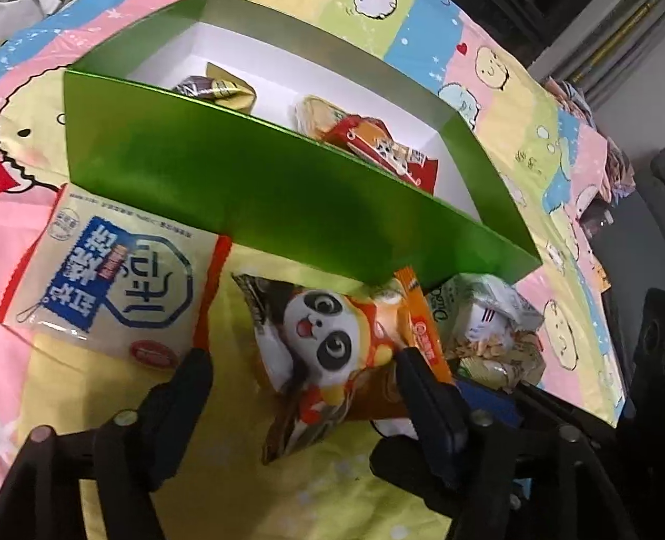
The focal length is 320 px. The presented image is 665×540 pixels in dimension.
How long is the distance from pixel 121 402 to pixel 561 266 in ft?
1.966

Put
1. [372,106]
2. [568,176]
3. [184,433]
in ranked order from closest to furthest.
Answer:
1. [184,433]
2. [372,106]
3. [568,176]

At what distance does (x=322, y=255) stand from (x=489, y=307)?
8.9 cm

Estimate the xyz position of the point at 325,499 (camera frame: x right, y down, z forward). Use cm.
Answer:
(-0.1, 9.8, 11.3)

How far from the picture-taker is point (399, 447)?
9.2cm

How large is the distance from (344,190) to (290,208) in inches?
0.99

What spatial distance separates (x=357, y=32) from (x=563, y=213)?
0.649 metres

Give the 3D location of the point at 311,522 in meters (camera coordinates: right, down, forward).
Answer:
(-0.007, 0.105, 0.104)

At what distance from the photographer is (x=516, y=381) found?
0.160 m

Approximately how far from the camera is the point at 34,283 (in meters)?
0.085

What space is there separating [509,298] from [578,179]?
2.621ft

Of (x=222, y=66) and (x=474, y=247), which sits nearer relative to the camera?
(x=474, y=247)

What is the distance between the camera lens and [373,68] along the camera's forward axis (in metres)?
0.255

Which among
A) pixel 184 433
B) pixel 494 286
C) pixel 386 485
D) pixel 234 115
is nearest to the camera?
pixel 184 433

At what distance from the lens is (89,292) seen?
0.318ft

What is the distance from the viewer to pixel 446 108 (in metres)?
0.289

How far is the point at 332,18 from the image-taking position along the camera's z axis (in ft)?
1.213

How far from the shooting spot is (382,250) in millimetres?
164

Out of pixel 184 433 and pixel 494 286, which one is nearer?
pixel 184 433

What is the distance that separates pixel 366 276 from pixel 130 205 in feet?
0.434

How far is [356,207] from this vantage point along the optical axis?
0.450 feet

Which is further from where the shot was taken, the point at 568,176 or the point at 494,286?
the point at 568,176

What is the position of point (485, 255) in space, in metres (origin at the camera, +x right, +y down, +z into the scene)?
(0.087, -0.008, 0.169)
